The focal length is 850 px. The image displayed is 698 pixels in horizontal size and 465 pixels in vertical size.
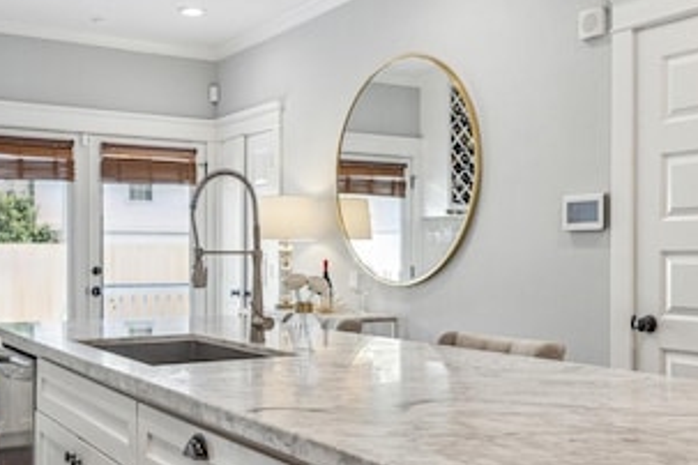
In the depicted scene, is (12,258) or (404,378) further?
(12,258)

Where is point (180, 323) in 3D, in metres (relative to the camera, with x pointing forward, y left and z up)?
(3.07, 0.62, -0.33)

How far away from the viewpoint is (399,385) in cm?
163

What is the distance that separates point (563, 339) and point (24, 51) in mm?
3995

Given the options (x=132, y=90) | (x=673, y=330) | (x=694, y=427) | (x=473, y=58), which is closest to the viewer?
(x=694, y=427)

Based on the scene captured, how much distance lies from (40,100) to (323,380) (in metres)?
4.57

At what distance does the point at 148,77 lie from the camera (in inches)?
240

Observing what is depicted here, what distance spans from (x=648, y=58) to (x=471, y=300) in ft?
4.39

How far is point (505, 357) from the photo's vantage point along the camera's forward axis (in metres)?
2.11

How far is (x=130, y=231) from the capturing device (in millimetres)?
5960

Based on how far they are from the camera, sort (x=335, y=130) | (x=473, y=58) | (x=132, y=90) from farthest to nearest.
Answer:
(x=132, y=90) > (x=335, y=130) > (x=473, y=58)

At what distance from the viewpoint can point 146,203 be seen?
603 cm

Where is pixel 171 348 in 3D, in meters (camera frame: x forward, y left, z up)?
(2.76, 0.59, -0.38)

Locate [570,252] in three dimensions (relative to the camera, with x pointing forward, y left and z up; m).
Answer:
(3.55, -0.90, -0.08)

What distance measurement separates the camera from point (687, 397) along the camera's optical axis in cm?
154

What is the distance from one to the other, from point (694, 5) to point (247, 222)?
3.39m

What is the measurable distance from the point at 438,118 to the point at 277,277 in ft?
5.89

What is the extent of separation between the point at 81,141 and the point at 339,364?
430 centimetres

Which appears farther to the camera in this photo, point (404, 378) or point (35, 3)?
point (35, 3)

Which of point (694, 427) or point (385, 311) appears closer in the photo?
point (694, 427)

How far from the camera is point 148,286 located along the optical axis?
601cm

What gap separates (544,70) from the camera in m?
3.70

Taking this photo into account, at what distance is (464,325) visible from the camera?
4.06 m
